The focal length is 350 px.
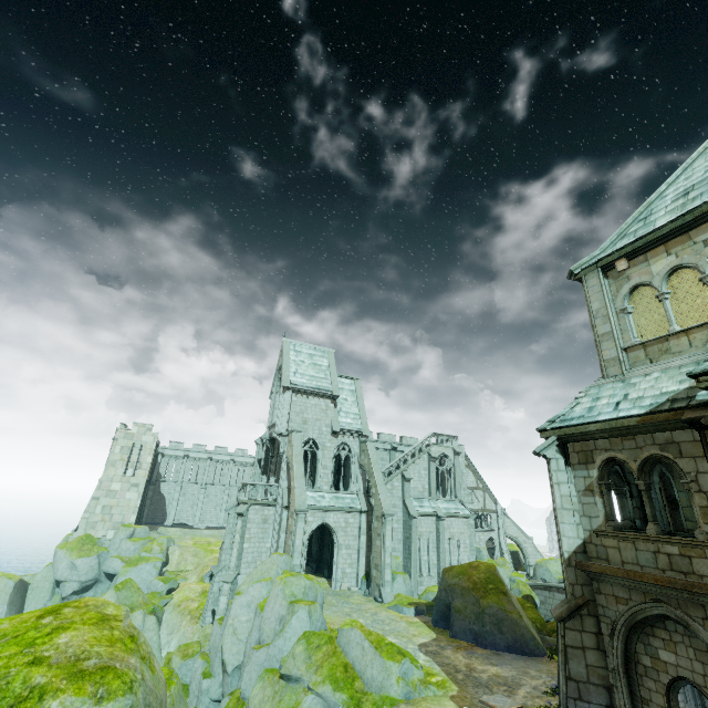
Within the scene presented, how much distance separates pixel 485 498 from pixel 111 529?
43862 mm

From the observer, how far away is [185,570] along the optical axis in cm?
3831

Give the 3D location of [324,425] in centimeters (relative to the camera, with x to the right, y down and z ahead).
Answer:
(-268, 653, 3241)

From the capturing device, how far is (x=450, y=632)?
19.2 m

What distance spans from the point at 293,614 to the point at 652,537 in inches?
620

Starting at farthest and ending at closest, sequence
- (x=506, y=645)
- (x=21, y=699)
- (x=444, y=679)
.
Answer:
(x=506, y=645), (x=444, y=679), (x=21, y=699)

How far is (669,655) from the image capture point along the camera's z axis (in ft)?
25.5

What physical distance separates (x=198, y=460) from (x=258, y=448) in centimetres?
2646

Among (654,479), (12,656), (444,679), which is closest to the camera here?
(12,656)

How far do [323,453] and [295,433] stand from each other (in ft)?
12.1

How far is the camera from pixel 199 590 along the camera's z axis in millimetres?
29688

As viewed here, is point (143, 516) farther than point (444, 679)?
Yes

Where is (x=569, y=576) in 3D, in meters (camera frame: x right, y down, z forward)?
(5.70, 5.91, 9.38)

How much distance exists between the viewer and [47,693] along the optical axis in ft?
8.07

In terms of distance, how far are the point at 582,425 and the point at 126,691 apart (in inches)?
431

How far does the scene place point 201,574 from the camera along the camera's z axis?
1356 inches

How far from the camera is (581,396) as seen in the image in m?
11.0

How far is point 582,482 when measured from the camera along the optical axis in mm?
9945

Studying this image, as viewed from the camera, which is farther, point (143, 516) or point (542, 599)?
point (143, 516)

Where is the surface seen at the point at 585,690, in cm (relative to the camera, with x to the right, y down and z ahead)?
(556, 808, 849)

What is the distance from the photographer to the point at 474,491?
137 feet

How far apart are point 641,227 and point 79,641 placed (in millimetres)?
16181

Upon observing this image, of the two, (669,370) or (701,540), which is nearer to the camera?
(701,540)
